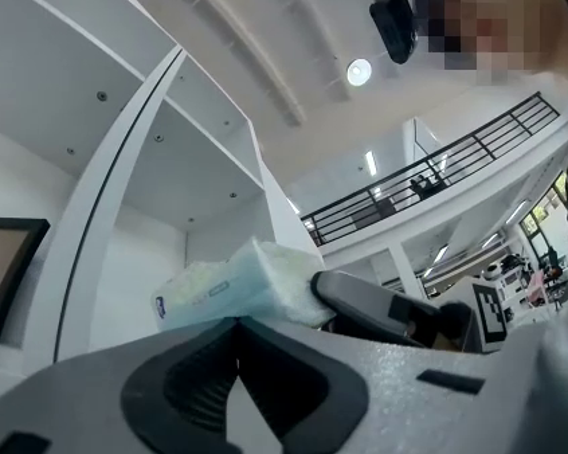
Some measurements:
Seen from the camera, which is farther off, pixel <211, 331> or pixel <363, 144>? Tell me briefly. -> Pixel <363, 144>, I'd say.
Roughly how far is pixel <363, 144> from pixel <179, 235> in the actual scene? I need it in inches. Tell me briefly. -> Straight line: 217.1 inches.
Work out how far pixel <398, 301> is from pixel <340, 101>. I need it in inches. Tell me briefly. -> Approximately 208.8 inches.
What's the depth to pixel <340, 101>? I need it in inches. Answer in a sentence. -> The camera is 171.6 inches from pixel <340, 101>.
Give the depth of pixel <398, 301> relative to the camera. I need it in inches. Answer in a sentence. -> It's roughly 5.9 inches from the lens.
